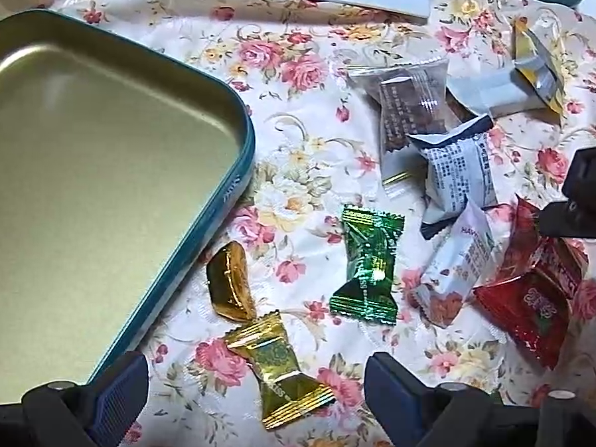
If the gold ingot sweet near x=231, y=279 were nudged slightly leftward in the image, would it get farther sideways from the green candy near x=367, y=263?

yes

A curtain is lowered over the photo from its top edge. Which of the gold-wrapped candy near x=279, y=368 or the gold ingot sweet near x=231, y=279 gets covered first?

the gold ingot sweet

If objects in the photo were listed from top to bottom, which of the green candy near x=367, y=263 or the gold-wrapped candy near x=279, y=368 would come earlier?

the green candy

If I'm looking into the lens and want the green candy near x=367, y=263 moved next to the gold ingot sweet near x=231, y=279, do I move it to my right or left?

right

